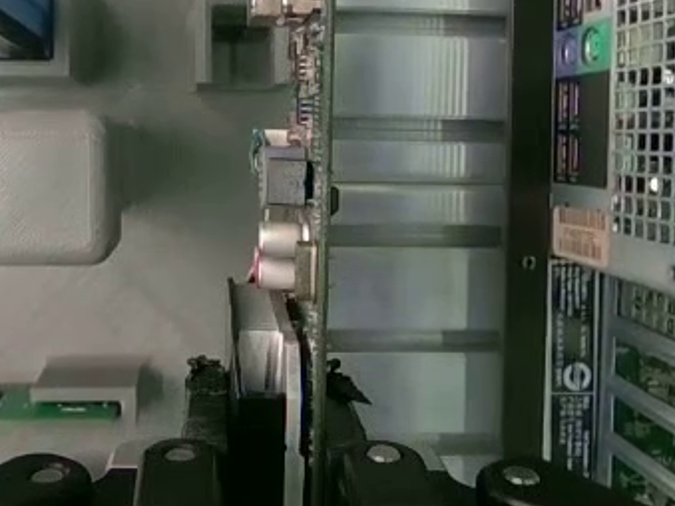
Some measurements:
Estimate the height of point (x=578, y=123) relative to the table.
Relative to the table, the height of point (x=578, y=123) is 37 millimetres.

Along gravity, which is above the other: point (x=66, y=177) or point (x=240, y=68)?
Of point (x=66, y=177) and point (x=240, y=68), point (x=66, y=177) is higher.

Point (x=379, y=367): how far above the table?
Point (x=379, y=367) is 0 millimetres above the table.

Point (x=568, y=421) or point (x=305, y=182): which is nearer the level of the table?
The one that's lower is point (x=568, y=421).

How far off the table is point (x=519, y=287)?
Point (x=519, y=287) is 16 millimetres above the table.

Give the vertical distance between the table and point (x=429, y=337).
Point (x=429, y=337) is 0 millimetres above the table.

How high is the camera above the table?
The camera is 292 millimetres above the table.

